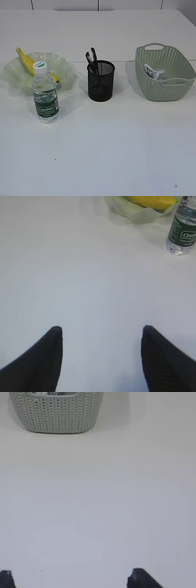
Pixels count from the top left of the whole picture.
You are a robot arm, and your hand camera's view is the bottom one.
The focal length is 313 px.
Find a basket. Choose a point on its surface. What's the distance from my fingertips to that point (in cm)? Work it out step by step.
Where the fingertips would meet: at (69, 578), depth ≈ 12.1 cm
Basket: at (56, 399), depth ≈ 45.5 cm
Ahead = object depth - fingertip depth = 45.5 - 12.1 = 33.4 cm
Right of the fingertips ≈ -2.1 cm
Down from the fingertips ≈ -18.8 cm
Total distance = √(ahead² + right² + down²) = √(33.4² + (-2.1)² + (-18.8)²) = 38.4 cm
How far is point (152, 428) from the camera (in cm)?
52.7
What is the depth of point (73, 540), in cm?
39.0
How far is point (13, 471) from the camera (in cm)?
46.6
